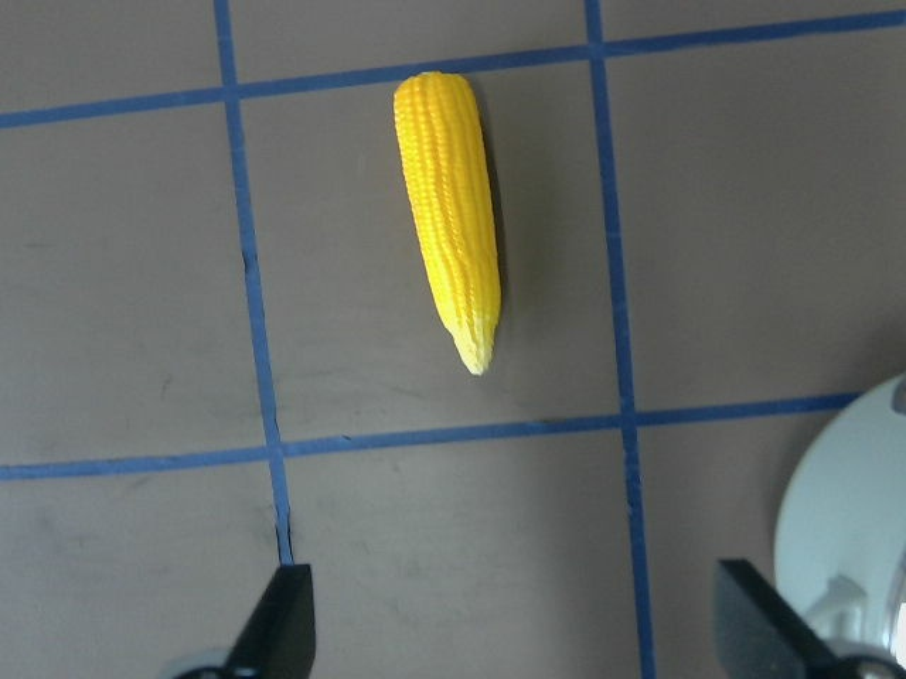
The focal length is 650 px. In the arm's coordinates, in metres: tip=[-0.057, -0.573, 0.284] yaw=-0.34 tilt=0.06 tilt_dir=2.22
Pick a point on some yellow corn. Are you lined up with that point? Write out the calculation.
Yellow corn: pixel (435, 112)
Spot straight below the gripper: (498, 397)
Error right in the image ≈ -0.036 m
Error up in the image ≈ 0.175 m
Image right, in the arm's axes = (cos(yaw), sin(yaw)) = (cos(-0.34), sin(-0.34)) = (0.943, -0.333)
Image up, in the arm's axes = (-sin(yaw), cos(yaw)) = (0.333, 0.943)
Move = error right × image right + error up × image up = -0.036 × (0.943, -0.333) + 0.175 × (0.333, 0.943) = (0.024, 0.177) m
New position = tip + move = (-0.057, -0.573) + (0.024, 0.177) = (-0.033, -0.396) m
Distance to move = √(0.024² + 0.177²) = 0.179 m
Lined up (within 0.02 m)? 0.179 ≥ 0.02, so no
